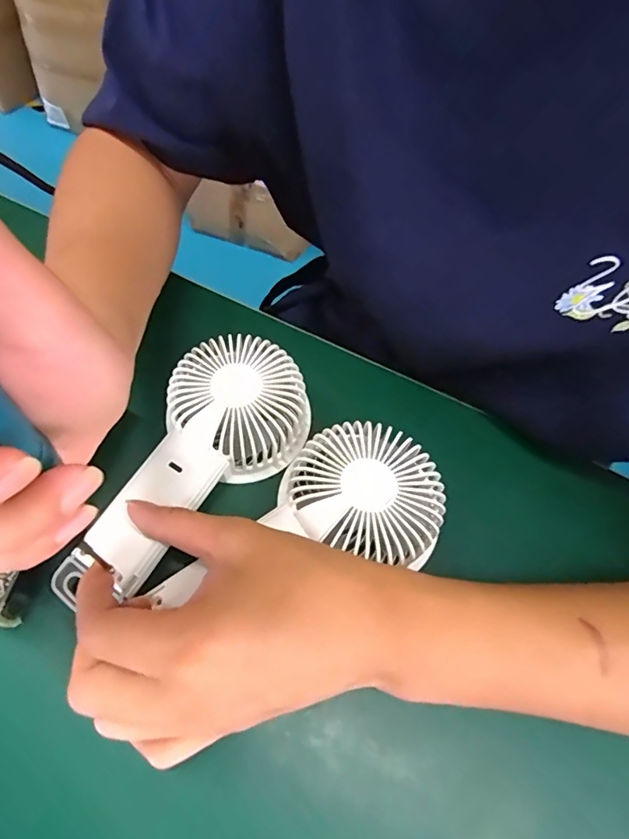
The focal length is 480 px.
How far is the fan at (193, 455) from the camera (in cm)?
27.5
